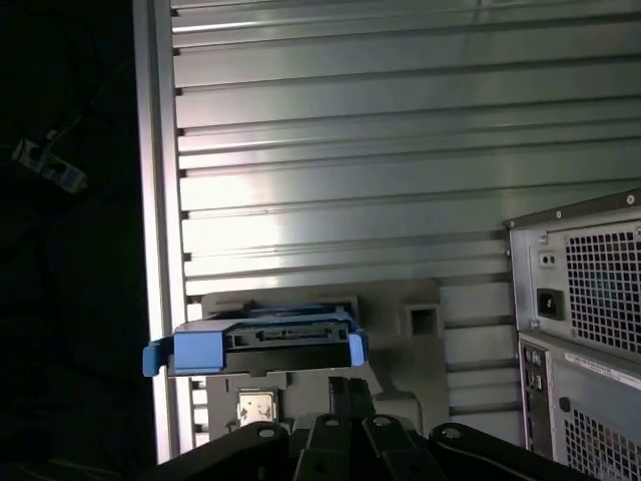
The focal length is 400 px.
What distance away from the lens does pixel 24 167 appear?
120.0 cm

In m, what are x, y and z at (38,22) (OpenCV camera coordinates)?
(-0.881, -0.697, 1.225)

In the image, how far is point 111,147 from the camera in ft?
3.96

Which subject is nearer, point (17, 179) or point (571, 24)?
point (571, 24)

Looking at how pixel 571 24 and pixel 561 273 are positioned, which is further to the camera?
pixel 571 24

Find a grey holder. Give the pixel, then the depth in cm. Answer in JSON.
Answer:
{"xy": [391, 301], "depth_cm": 36.3}

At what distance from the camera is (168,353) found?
21.4 cm

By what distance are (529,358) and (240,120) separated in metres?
0.34

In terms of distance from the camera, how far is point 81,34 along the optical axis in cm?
122.5

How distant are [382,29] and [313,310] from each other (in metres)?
0.27

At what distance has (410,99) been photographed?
0.37 meters

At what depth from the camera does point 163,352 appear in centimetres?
21.0

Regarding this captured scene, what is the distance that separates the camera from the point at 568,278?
0.30 metres

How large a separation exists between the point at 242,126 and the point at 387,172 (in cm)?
14.3

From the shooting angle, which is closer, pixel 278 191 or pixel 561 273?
pixel 561 273

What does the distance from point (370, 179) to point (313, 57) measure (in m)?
0.13

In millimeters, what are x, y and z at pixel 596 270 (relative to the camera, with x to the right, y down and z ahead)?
(187, 16, 266)

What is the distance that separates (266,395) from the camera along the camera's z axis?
34.5 cm

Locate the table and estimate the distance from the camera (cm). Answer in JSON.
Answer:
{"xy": [351, 149], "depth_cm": 37.3}

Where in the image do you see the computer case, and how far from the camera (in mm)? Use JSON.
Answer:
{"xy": [581, 331], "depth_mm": 290}
